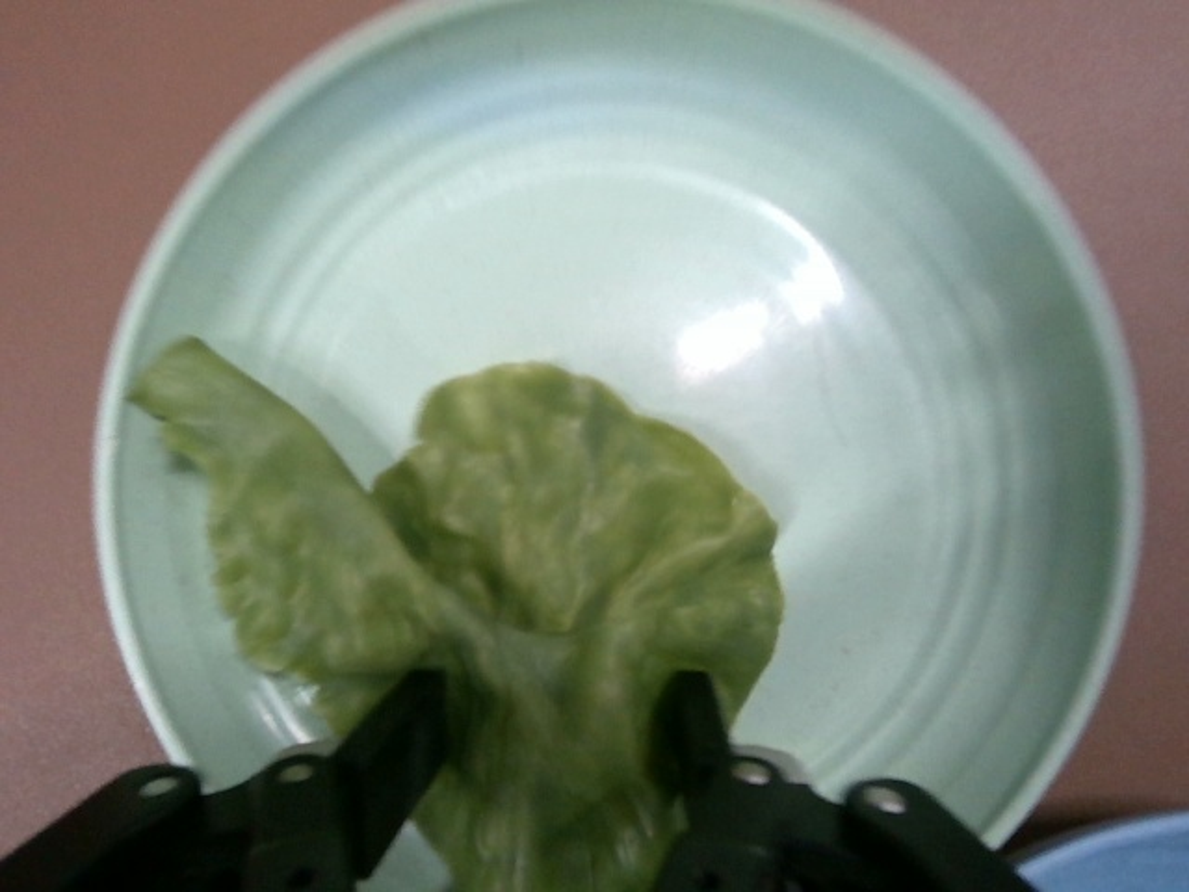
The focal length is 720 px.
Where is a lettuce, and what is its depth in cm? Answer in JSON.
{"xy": [560, 549], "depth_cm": 14.6}
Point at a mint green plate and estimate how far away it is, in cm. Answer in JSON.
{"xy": [729, 209], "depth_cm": 16.9}
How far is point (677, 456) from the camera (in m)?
0.154
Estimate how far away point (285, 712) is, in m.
0.148
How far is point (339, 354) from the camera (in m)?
0.162
